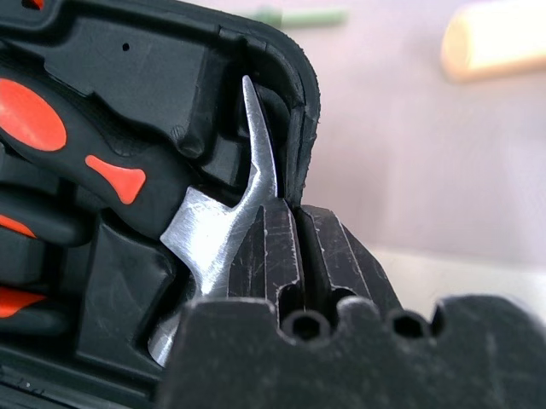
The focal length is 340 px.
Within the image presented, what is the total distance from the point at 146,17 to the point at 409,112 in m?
0.210

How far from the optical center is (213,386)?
1.73 inches

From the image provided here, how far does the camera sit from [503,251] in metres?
0.190

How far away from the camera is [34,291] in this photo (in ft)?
0.468

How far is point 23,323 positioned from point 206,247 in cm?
9.6

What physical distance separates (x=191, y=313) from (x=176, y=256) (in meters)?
0.066

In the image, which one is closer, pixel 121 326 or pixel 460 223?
pixel 121 326

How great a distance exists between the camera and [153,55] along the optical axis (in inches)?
4.40

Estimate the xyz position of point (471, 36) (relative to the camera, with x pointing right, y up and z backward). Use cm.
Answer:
(13.5, 11.2, -22.5)

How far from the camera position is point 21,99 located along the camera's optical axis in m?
0.109

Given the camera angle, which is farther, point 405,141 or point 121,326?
point 405,141

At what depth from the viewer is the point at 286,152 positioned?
117 millimetres

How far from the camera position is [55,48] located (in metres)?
0.116

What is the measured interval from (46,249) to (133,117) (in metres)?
0.069

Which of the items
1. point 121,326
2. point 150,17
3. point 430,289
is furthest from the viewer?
point 430,289

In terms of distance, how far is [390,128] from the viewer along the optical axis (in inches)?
9.86

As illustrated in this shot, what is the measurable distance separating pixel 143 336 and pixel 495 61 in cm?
27.1

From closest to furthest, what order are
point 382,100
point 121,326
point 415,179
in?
point 121,326, point 415,179, point 382,100

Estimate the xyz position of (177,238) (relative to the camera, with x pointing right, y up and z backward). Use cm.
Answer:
(-3.0, -1.1, -10.9)

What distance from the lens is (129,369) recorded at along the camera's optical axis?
130mm

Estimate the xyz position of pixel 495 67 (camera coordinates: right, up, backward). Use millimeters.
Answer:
(157, 94, -234)

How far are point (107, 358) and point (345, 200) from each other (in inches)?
6.14

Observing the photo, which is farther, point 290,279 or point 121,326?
point 121,326
